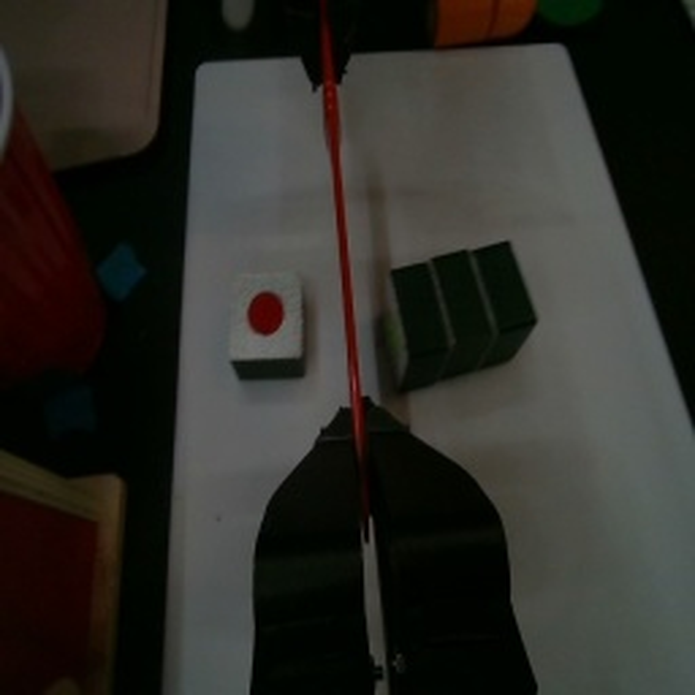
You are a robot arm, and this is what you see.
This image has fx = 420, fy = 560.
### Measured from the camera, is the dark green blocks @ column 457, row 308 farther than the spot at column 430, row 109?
no

